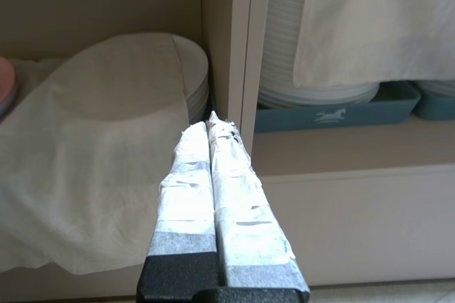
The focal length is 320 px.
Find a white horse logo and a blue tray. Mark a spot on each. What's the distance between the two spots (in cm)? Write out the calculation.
White horse logo: pixel (335, 117), depth ~ 44.0 cm
Blue tray: pixel (389, 107), depth ~ 43.2 cm
Offset across the image ~ 7.2 cm
Depth offset = 44.0 - 43.2 = 0.8 cm
Total distance = sqrt(offset across the image**2 + depth offset**2) = sqrt(7.2**2 + 0.8**2) = 7.2 cm
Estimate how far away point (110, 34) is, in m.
0.597
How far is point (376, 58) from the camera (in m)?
0.385
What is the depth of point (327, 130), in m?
0.450
